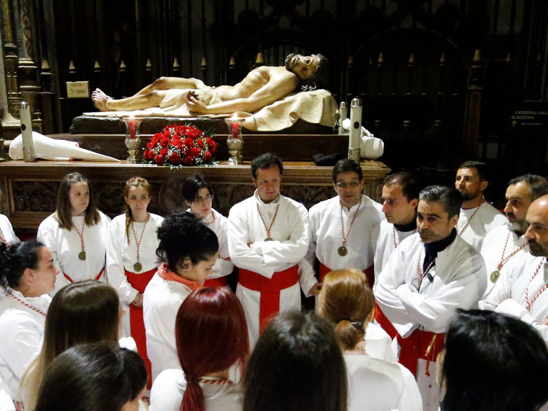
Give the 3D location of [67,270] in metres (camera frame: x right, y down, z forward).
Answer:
(-1.71, 0.54, 4.33)

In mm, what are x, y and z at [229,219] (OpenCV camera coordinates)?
(-389, 125, 4526)

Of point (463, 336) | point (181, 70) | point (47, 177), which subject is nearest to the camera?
point (463, 336)

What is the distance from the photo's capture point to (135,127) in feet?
19.0

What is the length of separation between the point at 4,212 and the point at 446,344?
5121 mm

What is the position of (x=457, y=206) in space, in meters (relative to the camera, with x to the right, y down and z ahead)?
(1.04, 0.01, 3.14)

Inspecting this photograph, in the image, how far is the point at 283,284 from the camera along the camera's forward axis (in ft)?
14.4

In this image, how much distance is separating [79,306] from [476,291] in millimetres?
2182

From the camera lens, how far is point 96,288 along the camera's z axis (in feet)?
6.80

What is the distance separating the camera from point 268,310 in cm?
439

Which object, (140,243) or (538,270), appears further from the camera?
(140,243)

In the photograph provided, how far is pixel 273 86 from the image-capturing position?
6.23 m

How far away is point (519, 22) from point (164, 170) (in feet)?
26.1

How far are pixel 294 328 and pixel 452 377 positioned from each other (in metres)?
0.46

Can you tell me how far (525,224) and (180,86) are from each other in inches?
179

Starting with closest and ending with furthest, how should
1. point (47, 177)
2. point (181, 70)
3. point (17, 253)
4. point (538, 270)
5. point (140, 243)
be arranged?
point (17, 253) < point (538, 270) < point (140, 243) < point (47, 177) < point (181, 70)

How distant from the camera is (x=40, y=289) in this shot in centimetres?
248

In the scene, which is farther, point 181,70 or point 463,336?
point 181,70

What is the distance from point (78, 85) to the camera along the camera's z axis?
693cm

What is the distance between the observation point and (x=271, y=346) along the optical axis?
1483 mm

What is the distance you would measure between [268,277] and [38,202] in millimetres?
2713

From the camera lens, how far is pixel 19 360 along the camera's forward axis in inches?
92.7
